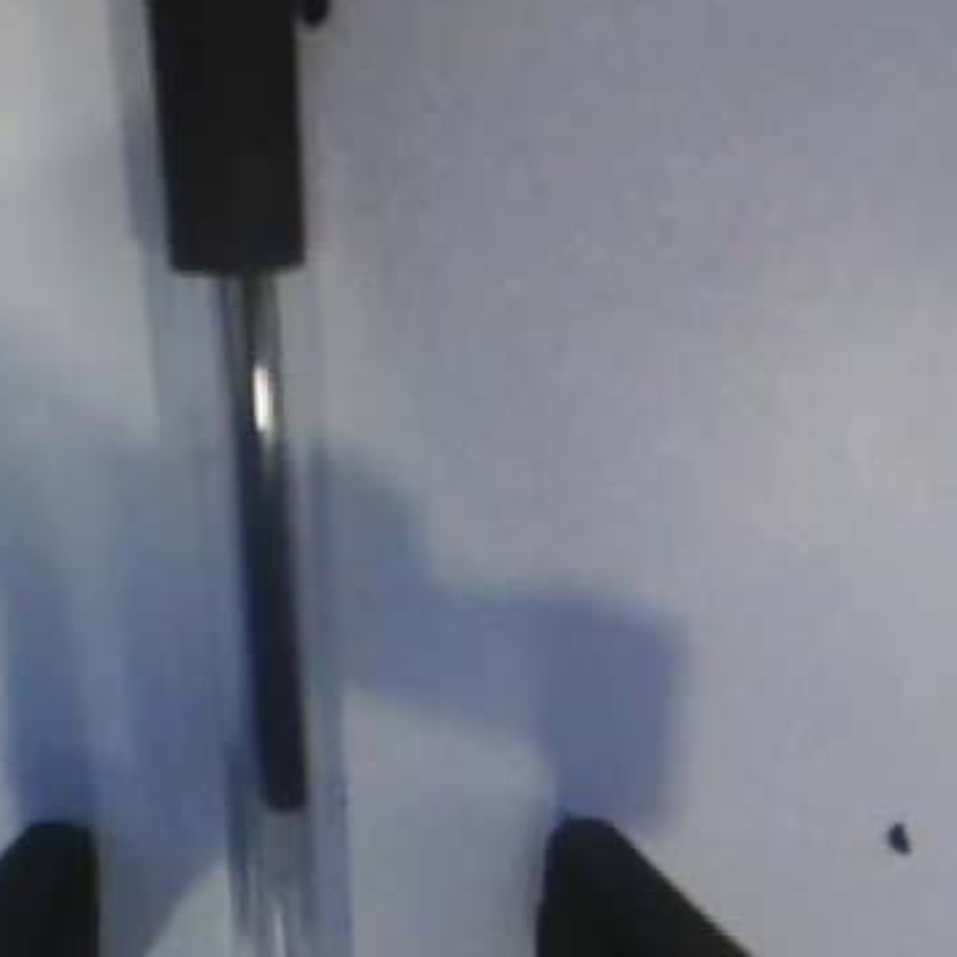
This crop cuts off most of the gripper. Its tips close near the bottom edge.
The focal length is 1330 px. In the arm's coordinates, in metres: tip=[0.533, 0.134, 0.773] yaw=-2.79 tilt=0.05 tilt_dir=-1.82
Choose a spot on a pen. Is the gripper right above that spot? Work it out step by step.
Pen: pixel (225, 17)
Where the gripper would land: (315, 918)
Gap right in the image ≈ -0.007 m
Gap up in the image ≈ 0.074 m
Image right, in the arm's axes = (cos(yaw), sin(yaw)) = (cos(-2.79), sin(-2.79)) = (-0.939, -0.344)
Image up, in the arm's axes = (-sin(yaw), cos(yaw)) = (0.344, -0.939)
Move = gap right × image right + gap up × image up = -0.007 × (-0.939, -0.344) + 0.074 × (0.344, -0.939) = (0.032, -0.067) m
Target = tip + move = (0.533, 0.134) + (0.032, -0.067) = (0.565, 0.067) m
Length of the move = √(0.032² + (-0.067)²) = 0.074 m
Lined up (within 0.02 m)? 0.074 ≥ 0.02, so no
